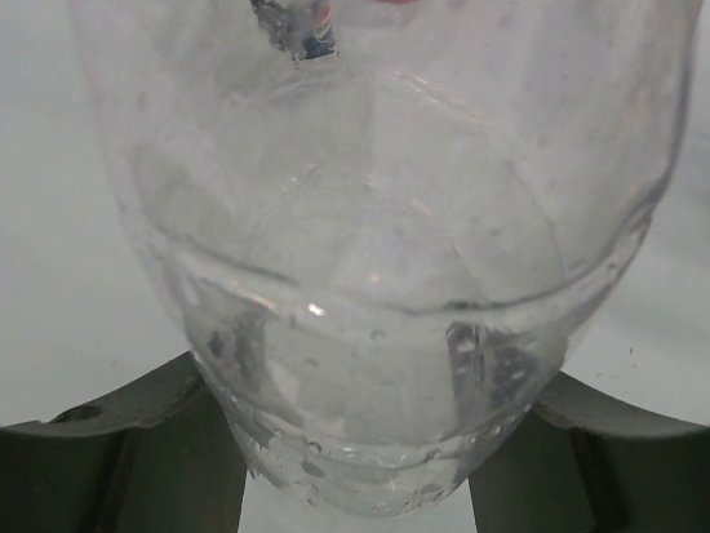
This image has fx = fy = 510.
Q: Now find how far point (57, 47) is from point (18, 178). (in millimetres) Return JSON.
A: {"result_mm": 158}
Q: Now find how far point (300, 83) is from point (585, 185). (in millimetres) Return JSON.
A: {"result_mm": 214}
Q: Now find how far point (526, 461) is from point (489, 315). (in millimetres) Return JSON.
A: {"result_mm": 220}
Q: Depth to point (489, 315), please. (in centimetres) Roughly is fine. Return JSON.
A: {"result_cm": 29}
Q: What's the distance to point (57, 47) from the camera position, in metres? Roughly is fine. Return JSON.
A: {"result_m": 0.47}
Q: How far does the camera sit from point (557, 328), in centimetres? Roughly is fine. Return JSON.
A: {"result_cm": 29}
